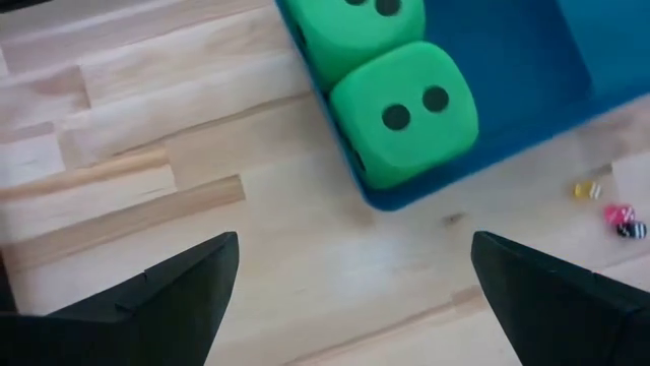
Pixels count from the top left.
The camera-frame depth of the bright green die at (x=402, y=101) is 0.20 m.
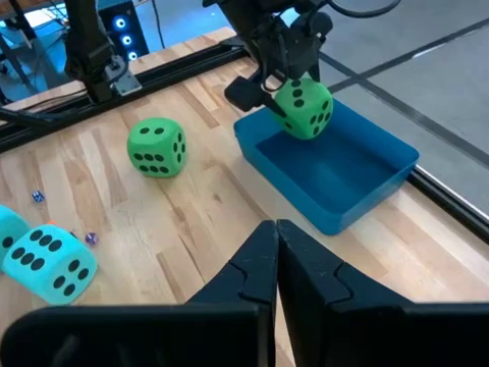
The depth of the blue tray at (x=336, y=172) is 0.57 m.
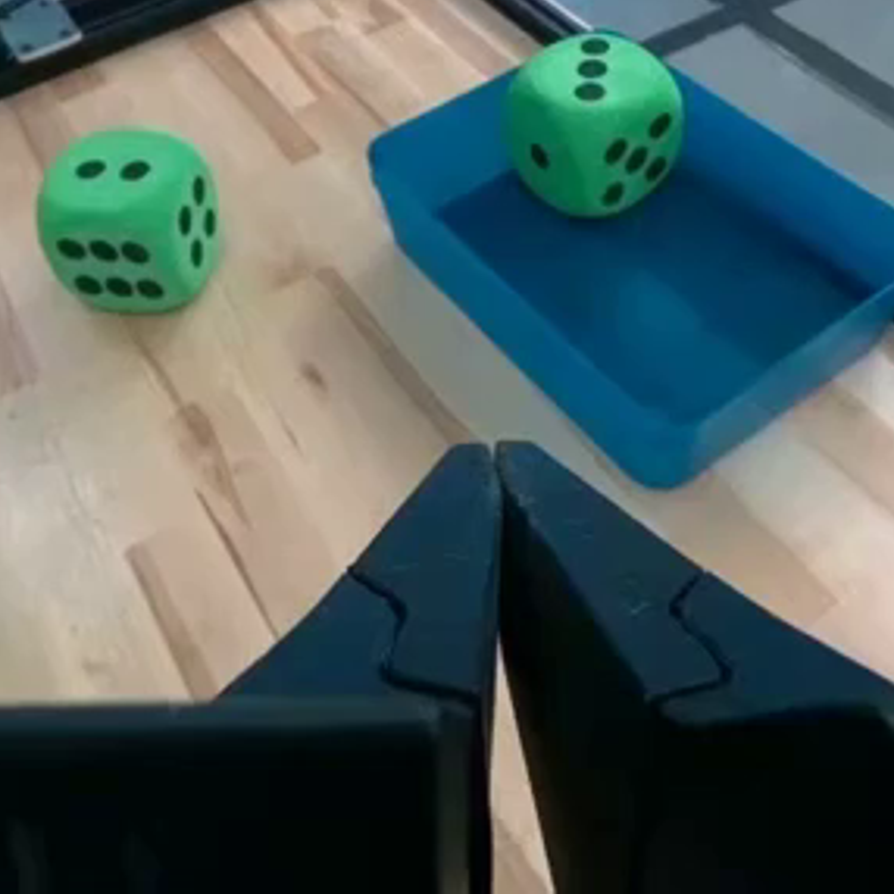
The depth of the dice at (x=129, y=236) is 0.55 m.
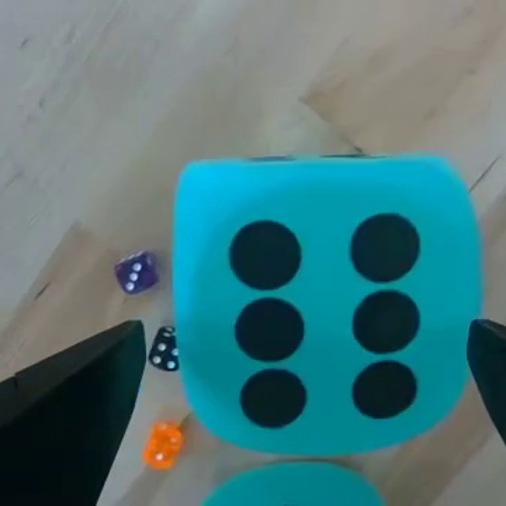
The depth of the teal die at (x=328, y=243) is 0.11 m.
